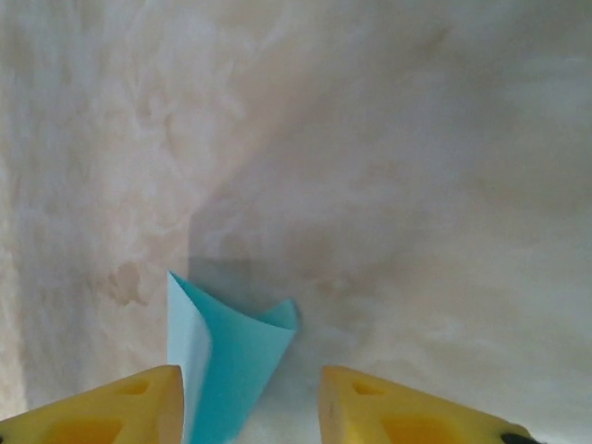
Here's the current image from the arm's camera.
* **the paper at column 227, row 351 horizontal offset from tool tip (cm; count right as positive):** -1.0
